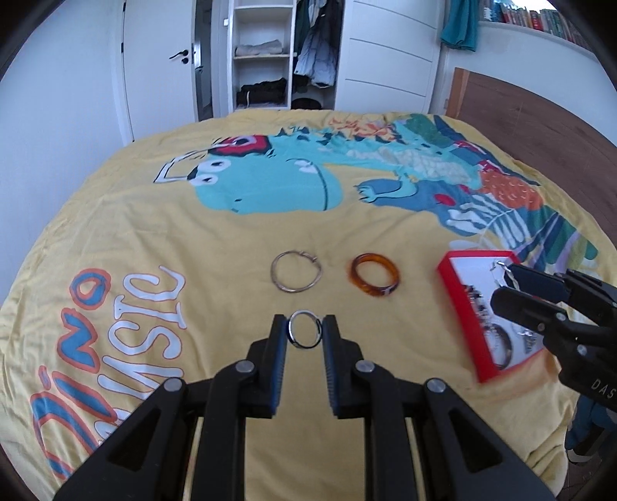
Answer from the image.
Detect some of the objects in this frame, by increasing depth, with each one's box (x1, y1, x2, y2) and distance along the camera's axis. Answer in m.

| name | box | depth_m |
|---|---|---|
| red and white box | [437, 250, 543, 383] | 0.250 |
| amber bracelet | [349, 253, 400, 297] | 0.314 |

